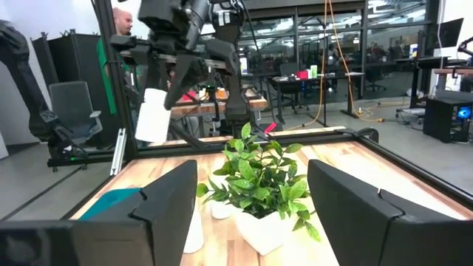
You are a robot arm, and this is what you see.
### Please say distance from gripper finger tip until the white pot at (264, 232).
0.238 meters

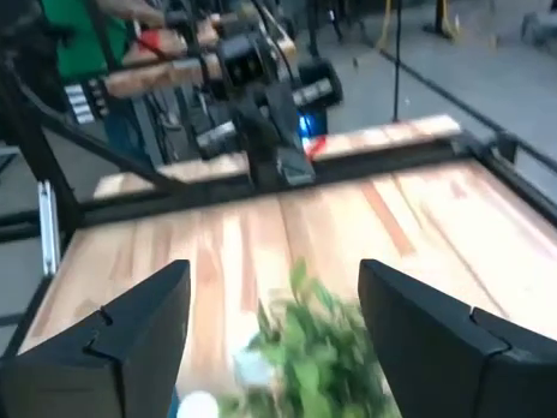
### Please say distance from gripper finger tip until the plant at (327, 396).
0.180 meters

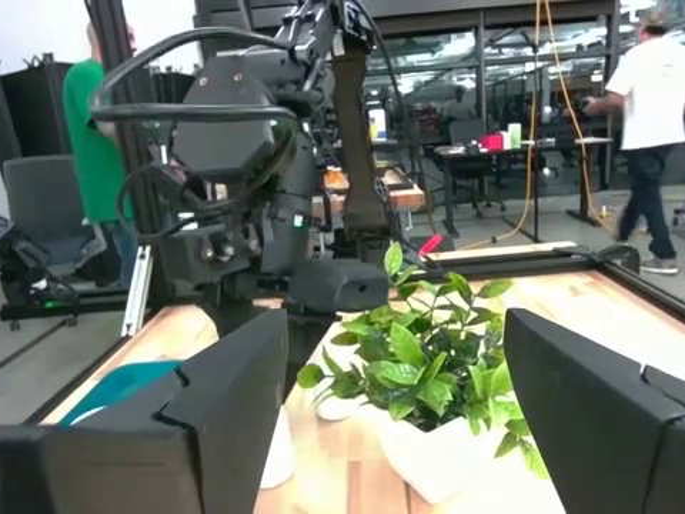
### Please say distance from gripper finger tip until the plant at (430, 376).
0.202 meters

